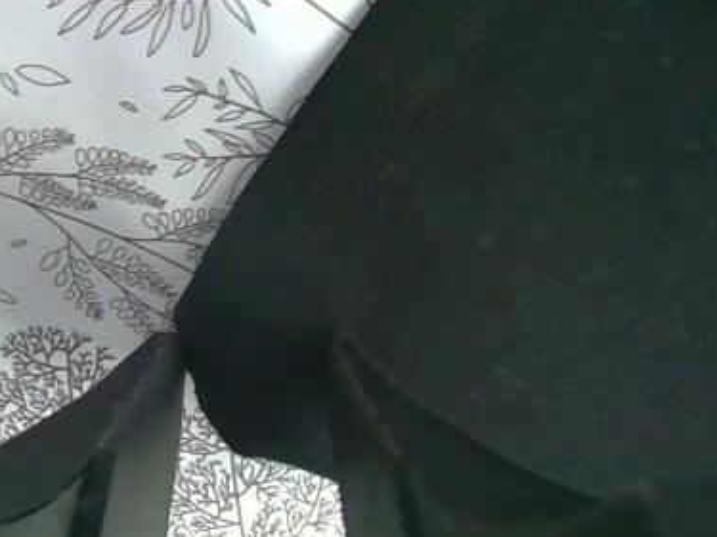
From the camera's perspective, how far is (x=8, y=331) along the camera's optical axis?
14.4 centimetres

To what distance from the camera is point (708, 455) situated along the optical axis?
0.576 feet

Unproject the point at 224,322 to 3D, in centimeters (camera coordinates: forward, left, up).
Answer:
(14.9, 2.7, -1.1)

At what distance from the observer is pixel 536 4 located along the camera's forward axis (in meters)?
0.133

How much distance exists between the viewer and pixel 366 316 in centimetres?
15.3

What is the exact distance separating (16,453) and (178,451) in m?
0.069

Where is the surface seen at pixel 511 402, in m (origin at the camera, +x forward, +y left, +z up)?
(0.164, -0.032, -0.028)

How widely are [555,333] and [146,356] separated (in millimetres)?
83

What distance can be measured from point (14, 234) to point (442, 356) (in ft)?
0.292

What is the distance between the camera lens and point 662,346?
0.536 ft

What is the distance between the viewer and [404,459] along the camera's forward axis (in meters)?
0.087

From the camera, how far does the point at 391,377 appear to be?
0.519 feet

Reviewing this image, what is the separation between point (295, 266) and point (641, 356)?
75mm

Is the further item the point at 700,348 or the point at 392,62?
the point at 700,348

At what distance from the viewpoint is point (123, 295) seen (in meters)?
0.143

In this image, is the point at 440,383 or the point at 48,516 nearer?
the point at 48,516

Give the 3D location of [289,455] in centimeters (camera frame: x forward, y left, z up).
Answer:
(16.0, 1.5, -4.0)

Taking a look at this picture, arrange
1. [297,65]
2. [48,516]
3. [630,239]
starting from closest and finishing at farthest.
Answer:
1. [48,516]
2. [297,65]
3. [630,239]

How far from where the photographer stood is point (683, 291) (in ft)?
0.520

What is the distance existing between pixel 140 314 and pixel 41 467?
0.223 ft

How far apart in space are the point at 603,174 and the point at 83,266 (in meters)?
0.100

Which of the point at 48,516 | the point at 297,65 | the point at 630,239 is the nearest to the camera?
the point at 48,516

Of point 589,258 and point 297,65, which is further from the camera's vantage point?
point 589,258
